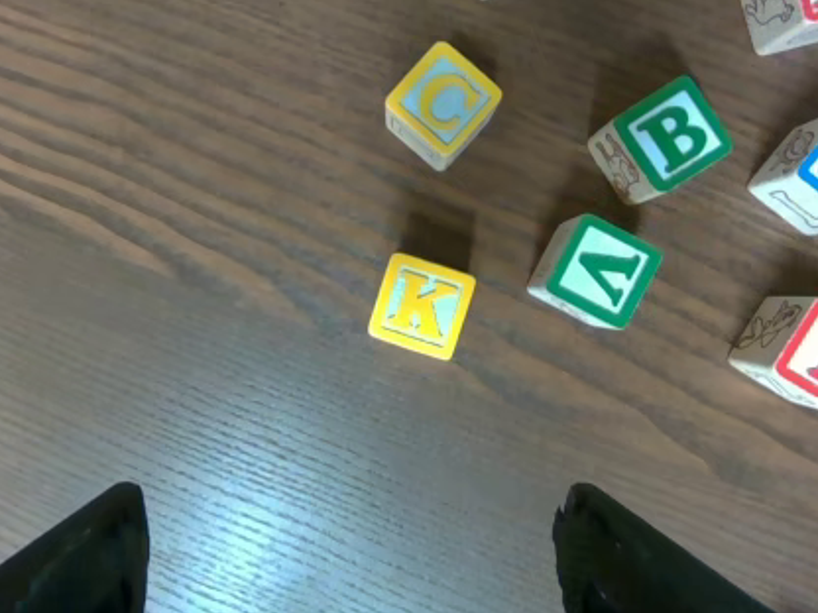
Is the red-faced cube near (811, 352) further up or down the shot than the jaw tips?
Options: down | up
up

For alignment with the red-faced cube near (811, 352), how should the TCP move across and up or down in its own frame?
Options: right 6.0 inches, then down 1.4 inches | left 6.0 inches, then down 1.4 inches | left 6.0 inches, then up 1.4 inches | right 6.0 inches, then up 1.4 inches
right 6.0 inches, then down 1.4 inches

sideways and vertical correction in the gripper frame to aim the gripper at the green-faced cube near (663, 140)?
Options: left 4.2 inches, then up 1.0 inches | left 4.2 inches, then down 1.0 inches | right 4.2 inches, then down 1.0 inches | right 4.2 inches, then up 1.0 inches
right 4.2 inches, then up 1.0 inches

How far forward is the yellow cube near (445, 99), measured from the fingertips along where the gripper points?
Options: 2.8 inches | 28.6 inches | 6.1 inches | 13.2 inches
6.1 inches

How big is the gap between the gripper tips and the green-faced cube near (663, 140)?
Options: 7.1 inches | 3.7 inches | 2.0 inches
7.1 inches

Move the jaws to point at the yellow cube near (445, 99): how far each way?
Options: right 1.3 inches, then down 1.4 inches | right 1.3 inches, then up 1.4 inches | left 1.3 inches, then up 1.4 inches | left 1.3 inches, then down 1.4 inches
right 1.3 inches, then up 1.4 inches

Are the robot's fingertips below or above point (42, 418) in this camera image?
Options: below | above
below

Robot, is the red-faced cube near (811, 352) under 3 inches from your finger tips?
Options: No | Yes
No

